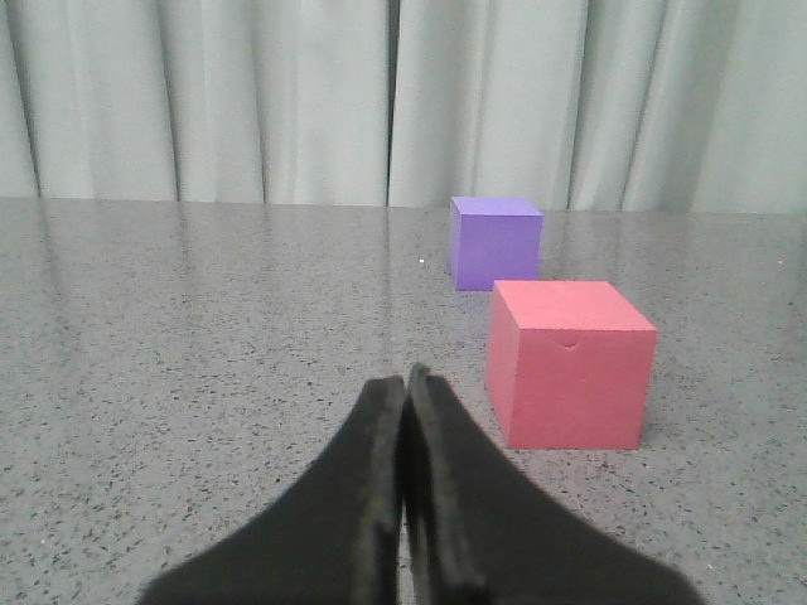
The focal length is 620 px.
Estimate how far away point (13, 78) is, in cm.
66.3
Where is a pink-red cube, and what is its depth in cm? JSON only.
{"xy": [570, 345], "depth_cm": 26.4}
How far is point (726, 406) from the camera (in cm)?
31.9
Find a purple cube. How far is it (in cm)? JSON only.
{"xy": [494, 230], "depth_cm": 45.2}
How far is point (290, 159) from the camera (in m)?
0.711
